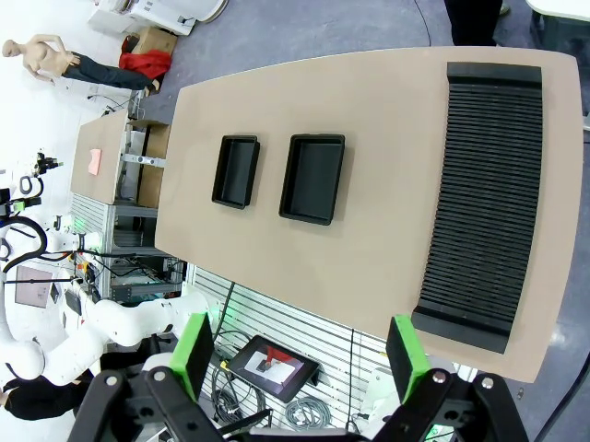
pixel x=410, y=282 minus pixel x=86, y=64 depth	-172 centimeters
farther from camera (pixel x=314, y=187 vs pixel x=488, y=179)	pixel x=314, y=187
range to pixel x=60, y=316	247 centimeters
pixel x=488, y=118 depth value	49 centimeters
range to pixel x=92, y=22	245 centimeters
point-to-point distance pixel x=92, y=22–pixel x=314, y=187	342 centimeters
